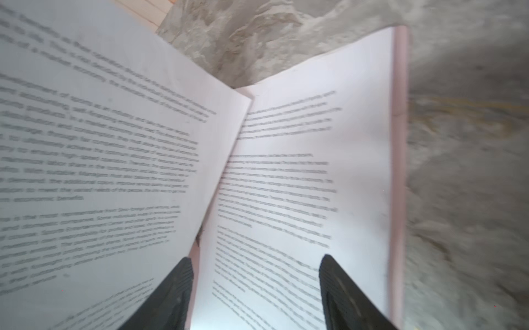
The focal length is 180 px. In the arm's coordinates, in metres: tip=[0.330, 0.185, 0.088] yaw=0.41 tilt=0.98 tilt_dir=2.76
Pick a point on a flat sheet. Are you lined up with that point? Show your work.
Flat sheet: at (300, 171)
Where the gripper would land, going straight down: (317, 242)
Offset right in the picture: about -0.011 m
Offset up in the picture: about 0.052 m
Picture right, in the arm's axes = (cos(yaw), sin(yaw)) = (cos(0.41), sin(0.41)) = (0.917, 0.399)
Picture up, in the arm's axes = (-sin(yaw), cos(yaw)) = (-0.399, 0.917)
Move = offset right * picture right + offset up * picture up = -0.011 * (0.917, 0.399) + 0.052 * (-0.399, 0.917) = (-0.031, 0.043) m
New position = tip + move = (0.330, 0.185) + (-0.031, 0.043) = (0.299, 0.228) m
Distance to move = sqrt((-0.031)^2 + 0.043^2) = 0.053 m
Lined up (within 0.02 m)? 0.053 >= 0.02, so no
